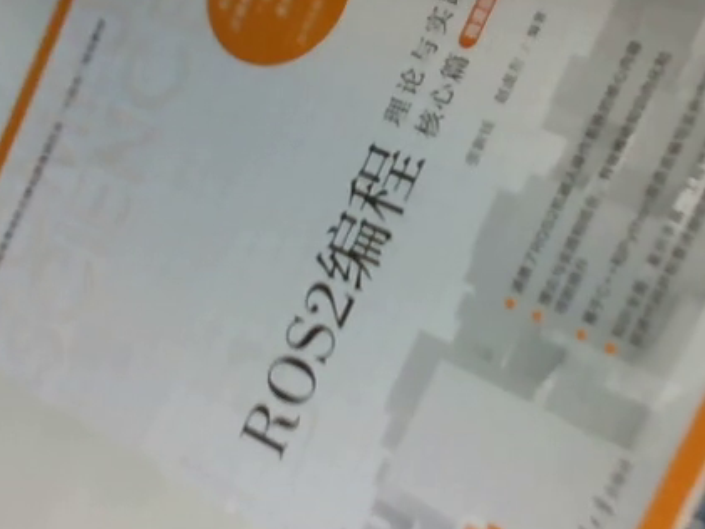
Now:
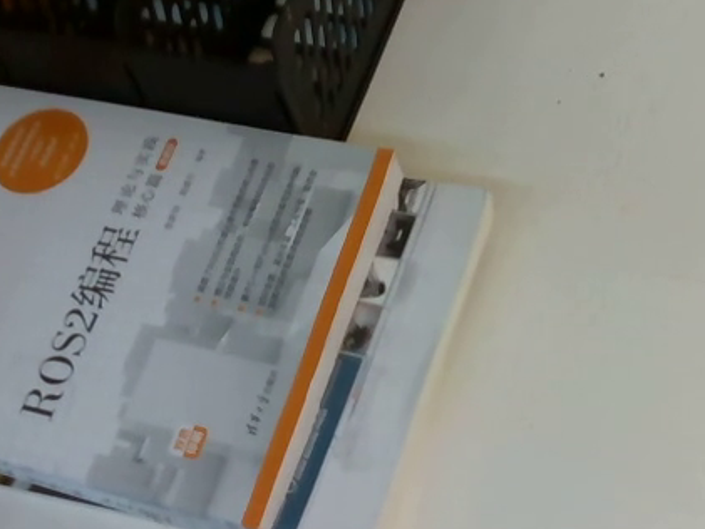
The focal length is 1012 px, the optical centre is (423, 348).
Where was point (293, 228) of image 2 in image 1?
[691, 196]
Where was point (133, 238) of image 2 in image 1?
[413, 173]
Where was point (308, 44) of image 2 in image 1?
out of view
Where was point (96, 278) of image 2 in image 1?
[354, 236]
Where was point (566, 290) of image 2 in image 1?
out of view
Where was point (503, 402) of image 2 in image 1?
out of view
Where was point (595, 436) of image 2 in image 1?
out of view
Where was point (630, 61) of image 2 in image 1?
out of view
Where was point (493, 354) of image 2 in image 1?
out of view
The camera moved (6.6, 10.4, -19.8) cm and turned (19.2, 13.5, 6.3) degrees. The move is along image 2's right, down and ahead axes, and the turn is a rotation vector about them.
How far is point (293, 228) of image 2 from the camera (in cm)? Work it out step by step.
In image 1: (691, 196)
Lens distortion: small
Corrected for the turn = (691, 196) rotated by (-19.2, -13.5, -6.3) degrees = (446, 524)
Disparity in y = 524 - 228 = 296 px
Pixels from centre = 524 - 348 = 176 px
Depth = (focal length * move down - pixels from centre * move ahead) / disparity = (1012 * 10.4 - 176 * (-19.8)) / 296 = (10524.8 - (-3484.8)) / 296 = 14009.6 / 296 = 47.3 cm
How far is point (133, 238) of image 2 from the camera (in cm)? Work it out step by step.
In image 1: (413, 173)
Lens distortion: small
Corrected for the turn = (413, 173) rotated by (-19.2, -13.5, -6.3) degrees = (167, 532)
Disparity in y = 532 - 238 = 294 px
Pixels from centre = 532 - 348 = 184 px
Depth = (focal length * move down - pixels from centre * move ahead) / disparity = (1012 * 10.4 - 184 * (-19.8)) / 294 = (10524.8 - (-3643.2)) / 294 = 14168 / 294 = 48.2 cm
